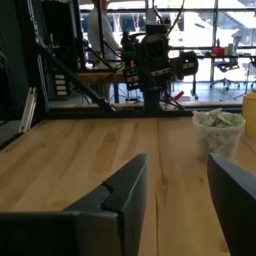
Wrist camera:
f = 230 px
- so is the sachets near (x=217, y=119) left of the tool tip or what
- no
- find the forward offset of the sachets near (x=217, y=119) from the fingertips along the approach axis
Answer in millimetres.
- Looks like 345 millimetres.
